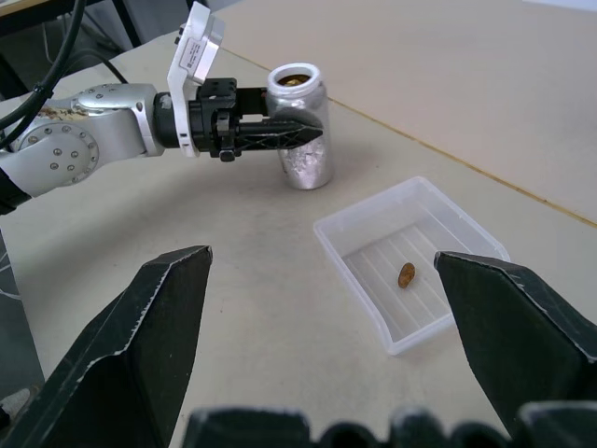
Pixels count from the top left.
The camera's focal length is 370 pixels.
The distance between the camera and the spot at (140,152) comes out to 322 millimeters.
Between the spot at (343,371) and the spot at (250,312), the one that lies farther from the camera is the spot at (250,312).
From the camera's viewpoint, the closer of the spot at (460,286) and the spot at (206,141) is the spot at (460,286).
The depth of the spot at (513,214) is 299 millimeters.
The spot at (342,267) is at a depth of 276 millimeters.
